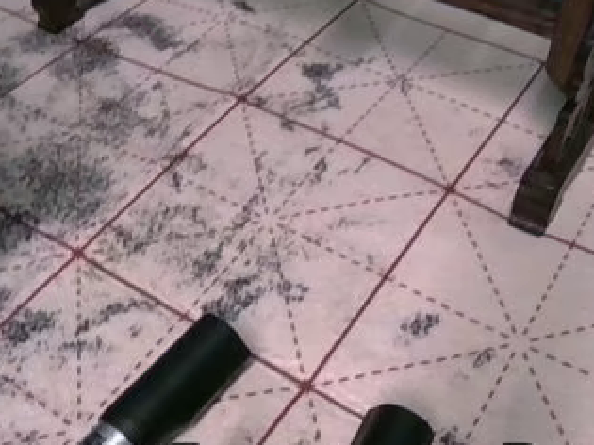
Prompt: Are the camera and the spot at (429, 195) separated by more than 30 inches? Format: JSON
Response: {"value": false}

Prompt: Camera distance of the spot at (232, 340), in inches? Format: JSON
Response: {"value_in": 8.9}

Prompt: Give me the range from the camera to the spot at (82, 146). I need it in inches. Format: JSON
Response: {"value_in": 12.3}

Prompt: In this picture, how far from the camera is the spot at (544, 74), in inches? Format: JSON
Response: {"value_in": 13.2}

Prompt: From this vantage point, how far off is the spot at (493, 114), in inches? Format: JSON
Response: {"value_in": 12.5}

